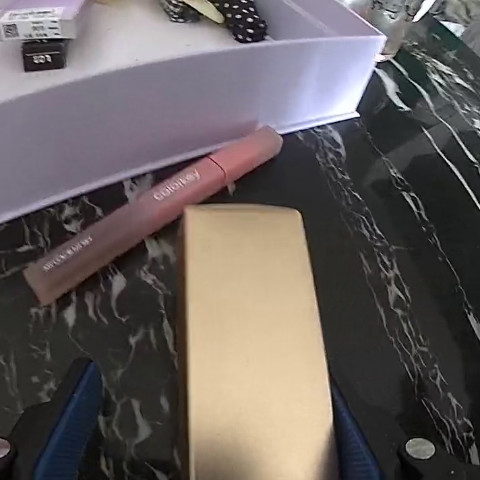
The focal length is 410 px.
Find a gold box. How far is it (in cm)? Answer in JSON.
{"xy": [253, 382], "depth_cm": 9.6}
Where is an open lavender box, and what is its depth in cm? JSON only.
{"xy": [138, 99], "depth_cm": 14.8}
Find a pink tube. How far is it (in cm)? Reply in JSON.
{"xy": [152, 214], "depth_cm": 15.8}
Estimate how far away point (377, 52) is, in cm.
18.7
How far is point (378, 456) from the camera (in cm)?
7.2
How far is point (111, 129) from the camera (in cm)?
15.3
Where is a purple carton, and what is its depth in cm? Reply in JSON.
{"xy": [50, 5], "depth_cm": 19.4}
